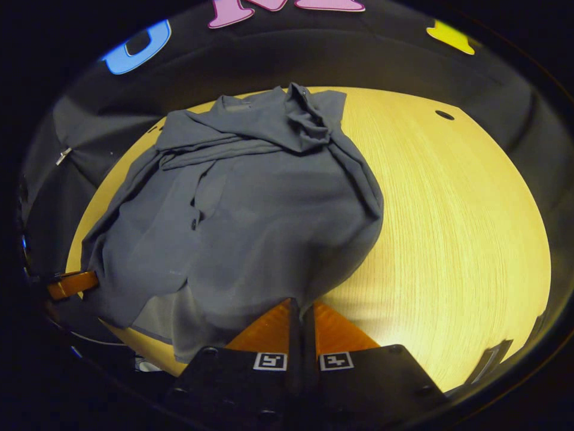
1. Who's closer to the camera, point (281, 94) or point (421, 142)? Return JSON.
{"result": "point (421, 142)"}
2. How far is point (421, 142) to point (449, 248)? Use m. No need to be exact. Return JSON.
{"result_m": 0.21}
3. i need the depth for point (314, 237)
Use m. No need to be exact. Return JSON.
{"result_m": 0.18}
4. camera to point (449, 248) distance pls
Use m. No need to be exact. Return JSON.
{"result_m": 0.14}
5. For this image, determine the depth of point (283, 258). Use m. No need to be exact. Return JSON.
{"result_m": 0.17}
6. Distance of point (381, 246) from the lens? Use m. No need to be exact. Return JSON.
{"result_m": 0.16}
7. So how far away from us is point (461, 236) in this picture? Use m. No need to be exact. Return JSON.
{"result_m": 0.15}
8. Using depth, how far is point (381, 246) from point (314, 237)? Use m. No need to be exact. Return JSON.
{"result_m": 0.07}
